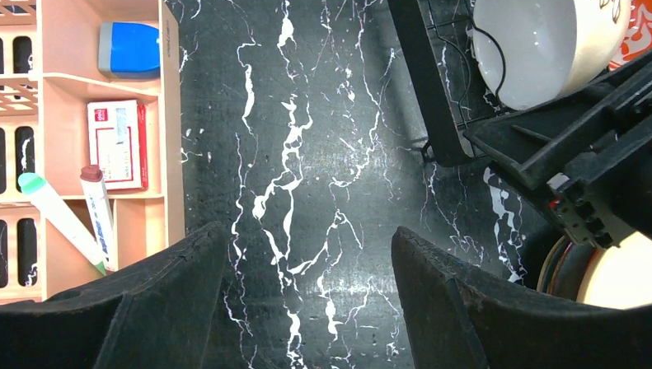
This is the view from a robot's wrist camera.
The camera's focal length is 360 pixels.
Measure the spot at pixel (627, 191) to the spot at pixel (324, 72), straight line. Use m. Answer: It's about 0.237 metres.
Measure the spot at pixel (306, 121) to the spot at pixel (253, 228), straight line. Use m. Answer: It's about 0.107 metres.
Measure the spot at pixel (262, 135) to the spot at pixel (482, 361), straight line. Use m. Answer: It's about 0.275 metres.
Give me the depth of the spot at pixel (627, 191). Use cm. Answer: I'd say 18.6 centimetres.
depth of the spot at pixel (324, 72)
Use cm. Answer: I'd estimate 32.8 centimetres.
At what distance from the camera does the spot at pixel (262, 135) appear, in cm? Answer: Roughly 32.0 centimetres.
